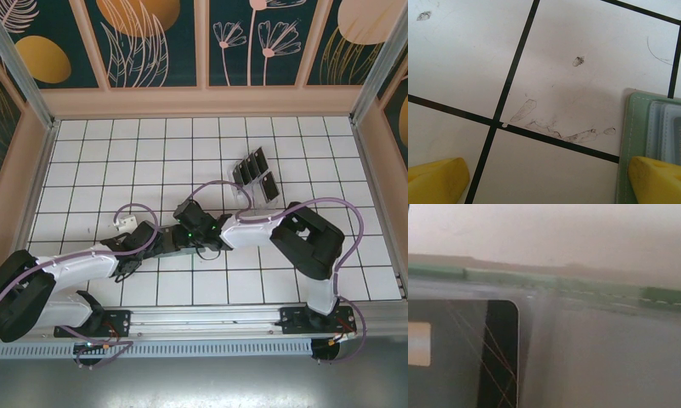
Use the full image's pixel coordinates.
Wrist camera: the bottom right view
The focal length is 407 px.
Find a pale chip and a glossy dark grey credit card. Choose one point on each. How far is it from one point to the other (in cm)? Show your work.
Pale chip: at (417, 345), depth ≈ 10.2 cm
Glossy dark grey credit card: at (418, 389), depth ≈ 10.2 cm
Difference across the image ≈ 1.1 cm
Depth difference = 10.2 − 10.2 = 0.0 cm
Distance = √(difference across the image² + depth difference²) = √(1.1² + 0.0²) = 1.1 cm
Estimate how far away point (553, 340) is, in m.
0.091
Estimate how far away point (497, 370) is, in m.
0.093
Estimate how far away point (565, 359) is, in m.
0.090
